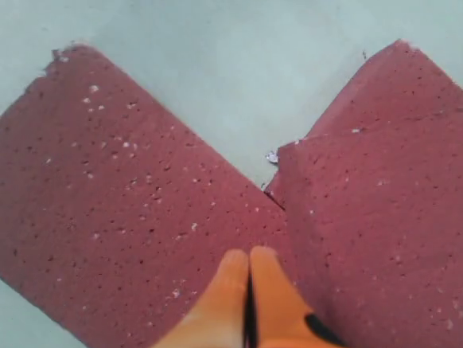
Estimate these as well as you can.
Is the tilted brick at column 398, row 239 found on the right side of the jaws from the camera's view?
Yep.
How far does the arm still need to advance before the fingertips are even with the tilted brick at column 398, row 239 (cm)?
5 centimeters.
